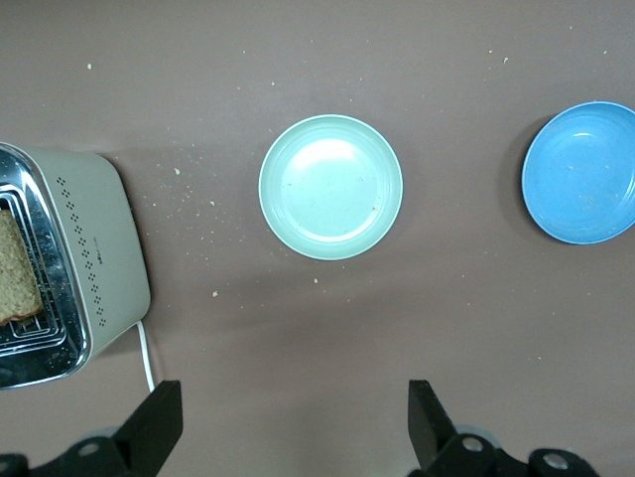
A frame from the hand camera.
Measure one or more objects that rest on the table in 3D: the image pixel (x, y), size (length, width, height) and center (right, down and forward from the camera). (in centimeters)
- blue plate: [330, 187]; [19.4, 19.4, 1.6]; [1.9, -7.0, 54.4] cm

